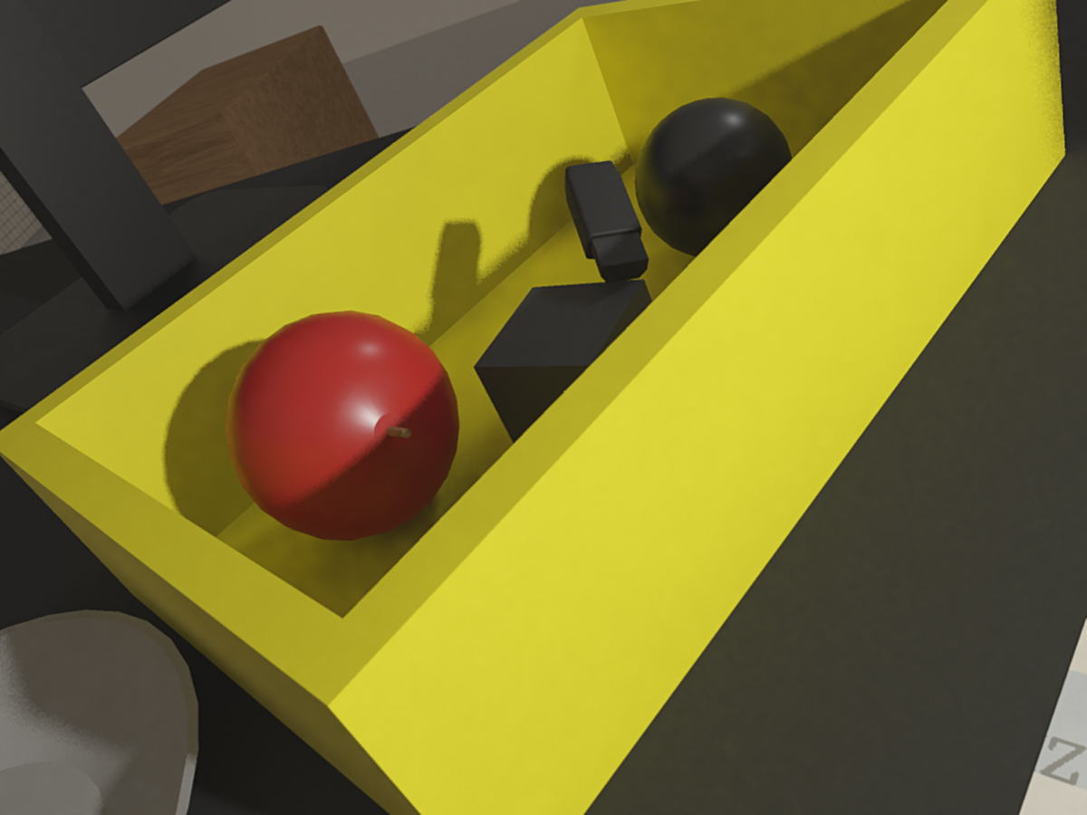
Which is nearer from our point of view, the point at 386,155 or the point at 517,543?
the point at 517,543

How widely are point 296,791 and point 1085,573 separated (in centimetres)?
19.2

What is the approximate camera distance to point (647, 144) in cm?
33.2

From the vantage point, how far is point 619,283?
28.2 centimetres

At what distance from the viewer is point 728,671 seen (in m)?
0.216

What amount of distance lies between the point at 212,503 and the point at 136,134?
5.560ft

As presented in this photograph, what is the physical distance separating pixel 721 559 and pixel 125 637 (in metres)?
0.176

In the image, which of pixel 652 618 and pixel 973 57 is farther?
pixel 973 57

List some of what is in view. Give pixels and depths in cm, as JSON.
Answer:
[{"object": "ball", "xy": [706, 169], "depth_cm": 31.3}]

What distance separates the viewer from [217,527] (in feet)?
1.096

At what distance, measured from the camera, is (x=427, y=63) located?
4549 mm

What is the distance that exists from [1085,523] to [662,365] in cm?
10.5

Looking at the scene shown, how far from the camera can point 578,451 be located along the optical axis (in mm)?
179

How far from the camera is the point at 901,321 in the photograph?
26.2cm

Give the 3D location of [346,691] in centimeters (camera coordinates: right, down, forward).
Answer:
(-3.2, 4.6, 15.1)

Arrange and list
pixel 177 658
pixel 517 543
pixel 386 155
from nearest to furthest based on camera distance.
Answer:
pixel 517 543
pixel 177 658
pixel 386 155

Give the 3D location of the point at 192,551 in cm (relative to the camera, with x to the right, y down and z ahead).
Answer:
(-7.4, 3.1, 19.8)

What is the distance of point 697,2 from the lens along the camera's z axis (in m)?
0.365
